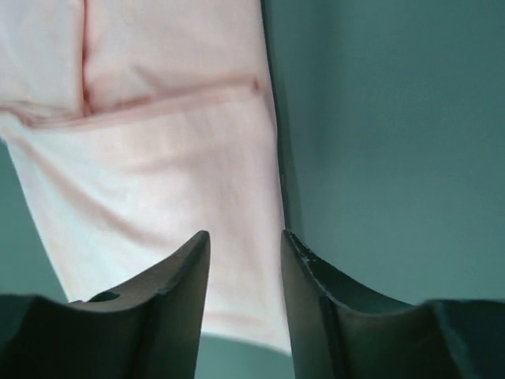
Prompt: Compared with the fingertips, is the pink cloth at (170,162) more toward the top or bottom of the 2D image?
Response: The pink cloth at (170,162) is closer to the top edge than the fingertips.

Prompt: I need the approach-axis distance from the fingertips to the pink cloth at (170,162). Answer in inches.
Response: Roughly 2.6 in.

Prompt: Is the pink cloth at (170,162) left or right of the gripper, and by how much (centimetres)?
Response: 5.0 cm left, approximately.

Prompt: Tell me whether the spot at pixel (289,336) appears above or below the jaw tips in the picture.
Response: In the picture, the spot at pixel (289,336) is below the jaw tips.

